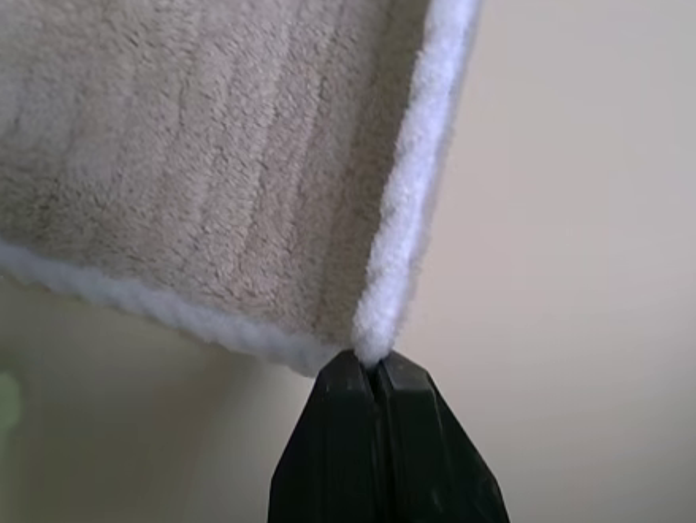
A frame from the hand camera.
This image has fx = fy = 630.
| farther of the surface at 165,65 and the surface at 668,263 | The surface at 668,263 |
| relative depth the surface at 48,125 wrt the surface at 340,422 | 4.7 centimetres |
| the surface at 695,54 distance from lens | 19.9 centimetres |
